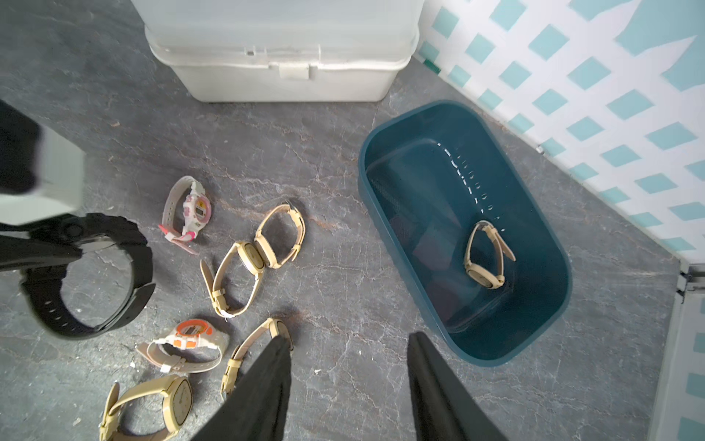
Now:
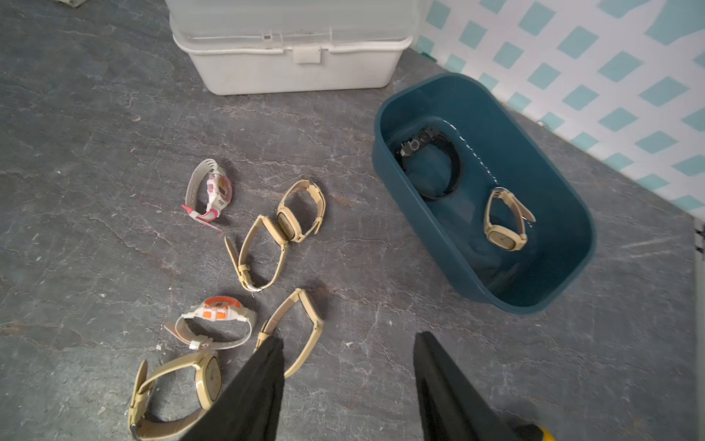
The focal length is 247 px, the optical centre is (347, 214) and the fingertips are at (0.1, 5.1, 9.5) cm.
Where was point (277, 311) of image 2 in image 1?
[249, 338]
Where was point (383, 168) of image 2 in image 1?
[365, 197]
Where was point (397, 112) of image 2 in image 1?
[385, 139]
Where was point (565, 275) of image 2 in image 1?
[536, 326]
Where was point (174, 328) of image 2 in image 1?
[146, 351]
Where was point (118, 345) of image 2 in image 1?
[94, 361]
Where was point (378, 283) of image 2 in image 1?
[351, 312]
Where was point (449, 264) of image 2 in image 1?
[419, 303]
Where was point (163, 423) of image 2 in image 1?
[135, 436]
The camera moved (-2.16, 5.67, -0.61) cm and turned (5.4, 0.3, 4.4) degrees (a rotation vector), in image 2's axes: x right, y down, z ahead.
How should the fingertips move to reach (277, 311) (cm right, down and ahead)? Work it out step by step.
Same point in image 1: (249, 338)
Lens distortion: small
With the camera's turn undone = (249, 338) rotated by (-5.4, -0.3, -4.4) degrees = (253, 377)
Disparity in y = 377 - 311 = 66 px
Pixels from centre = 377 - 214 = 163 px
Depth = (focal length * move down - pixels from centre * move ahead) / disparity = (247 * 5.67 - 163 * (-0.61)) / 66 = (1400.49 - (-99.43)) / 66 = 1499.92 / 66 = 22.7 cm
Right of the camera ~ -6.4 cm
Down from the camera ~ 8.3 cm
Offset = (right, down, depth) - fingertips = (-6.4, 8.3, 22.7) - (0.1, 5.1, 9.5) = (-6.5, 3.2, 13.2) cm
Is that point where the fingertips would close? no
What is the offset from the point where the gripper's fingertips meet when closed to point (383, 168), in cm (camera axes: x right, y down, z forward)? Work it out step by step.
Same point in image 1: (365, 197)
Lens distortion: small
With the camera's turn undone = (365, 197) rotated by (-5.4, -0.3, -4.4) degrees = (363, 219)
Disparity in y = 219 - 168 = 51 px
Pixels from centre = 219 - 214 = 5 px
Depth = (focal length * move down - pixels from centre * move ahead) / disparity = (247 * 5.67 - 5 * (-0.61)) / 51 = (1400.49 - (-3.05)) / 51 = 1403.54 / 51 = 27.5 cm
Right of the camera ~ 4.1 cm
Down from the camera ~ -4.8 cm
Offset = (right, down, depth) - fingertips = (4.1, -4.8, 27.5) - (0.1, 5.1, 9.5) = (4.0, -9.9, 18.0) cm
Is that point where the fingertips would close? no
